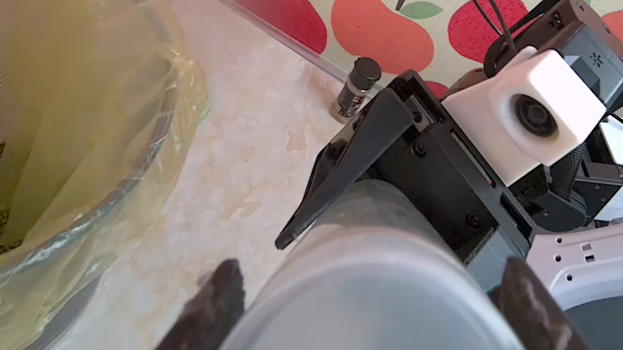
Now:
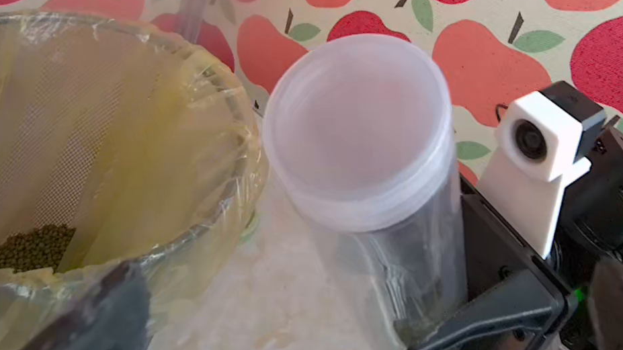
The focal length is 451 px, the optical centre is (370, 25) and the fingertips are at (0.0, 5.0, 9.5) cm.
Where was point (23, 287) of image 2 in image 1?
out of view
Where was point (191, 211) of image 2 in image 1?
[121, 153]
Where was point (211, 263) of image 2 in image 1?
[153, 203]
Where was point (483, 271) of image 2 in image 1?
[446, 223]
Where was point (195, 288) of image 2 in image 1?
[140, 228]
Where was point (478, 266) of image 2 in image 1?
[440, 217]
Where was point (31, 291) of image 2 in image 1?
out of view
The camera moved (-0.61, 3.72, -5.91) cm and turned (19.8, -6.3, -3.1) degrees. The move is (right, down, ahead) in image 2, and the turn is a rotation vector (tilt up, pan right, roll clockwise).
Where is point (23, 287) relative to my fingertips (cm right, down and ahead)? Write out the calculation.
Same point in image 1: out of view, so can't triangulate
Depth ~ 20.9 cm
Right of the camera ~ -16.1 cm
Down from the camera ~ 11.4 cm
From the fingertips = (right, down, depth) - fingertips = (-16.1, 11.4, 20.9) - (0.0, 5.0, 9.5) = (-16.1, 6.4, 11.4) cm
Would the fingertips close on that exact spot? no
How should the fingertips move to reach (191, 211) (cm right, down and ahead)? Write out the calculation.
Same point in image 1: (121, 153)
Lens distortion: small
Corrected for the turn = (121, 153) rotated by (-19.8, 6.3, 3.1) degrees = (136, 319)
Shift in y = 319 - 211 = 108 px
Pixels from centre = 319 - 25 = 294 px
Depth = (focal length * move down - pixels from centre * move ahead) / shift = (451 * 3.72 - 294 * (-5.91)) / 108 = (1677.72 - (-1737.54)) / 108 = 3415.26 / 108 = 31.6 cm
Right of the camera ~ -12.6 cm
Down from the camera ~ 12.2 cm
From the fingertips = (right, down, depth) - fingertips = (-12.6, 12.2, 31.6) - (0.0, 5.0, 9.5) = (-12.6, 7.2, 22.1) cm
Would the fingertips close on that exact spot? no
